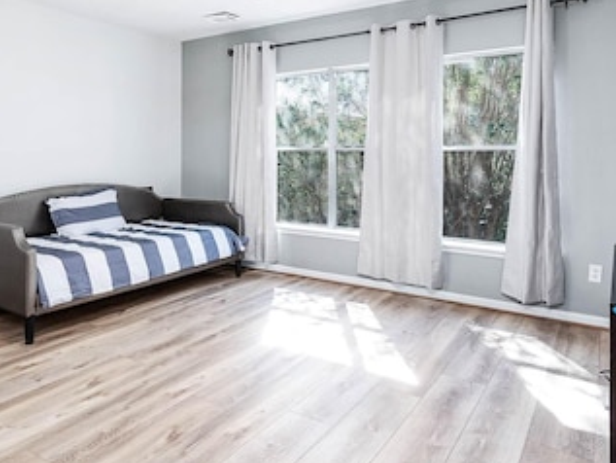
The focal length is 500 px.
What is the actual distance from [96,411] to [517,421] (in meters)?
1.94

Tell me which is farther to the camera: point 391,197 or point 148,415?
point 391,197

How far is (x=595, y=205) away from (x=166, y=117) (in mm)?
4187

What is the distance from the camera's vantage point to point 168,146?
218 inches

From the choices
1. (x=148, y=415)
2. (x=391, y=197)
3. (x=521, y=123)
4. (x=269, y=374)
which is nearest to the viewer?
(x=148, y=415)

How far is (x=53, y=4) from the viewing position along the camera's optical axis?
4.07 m

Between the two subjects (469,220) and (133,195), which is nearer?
(469,220)

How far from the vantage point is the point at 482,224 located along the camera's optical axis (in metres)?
4.21

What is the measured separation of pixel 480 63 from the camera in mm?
4011

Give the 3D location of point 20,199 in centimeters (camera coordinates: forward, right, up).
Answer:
(405, -242, 29)

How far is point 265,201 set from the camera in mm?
5013

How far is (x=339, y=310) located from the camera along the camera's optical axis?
400 centimetres

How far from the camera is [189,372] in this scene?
288 centimetres

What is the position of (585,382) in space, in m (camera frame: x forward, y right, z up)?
(2.90, 1.45, -0.76)

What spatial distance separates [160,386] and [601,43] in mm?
3599

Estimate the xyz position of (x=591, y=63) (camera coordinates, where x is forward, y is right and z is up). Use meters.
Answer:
(3.52, 1.98, 1.21)

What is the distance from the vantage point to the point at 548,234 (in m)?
3.71

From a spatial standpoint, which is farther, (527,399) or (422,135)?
(422,135)

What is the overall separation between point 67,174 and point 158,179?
1126 millimetres

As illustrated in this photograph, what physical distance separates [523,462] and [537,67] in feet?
8.61

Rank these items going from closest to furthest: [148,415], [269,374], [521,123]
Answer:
[148,415]
[269,374]
[521,123]

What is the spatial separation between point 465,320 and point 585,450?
1.60m

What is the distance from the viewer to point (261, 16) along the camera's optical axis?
15.0 ft
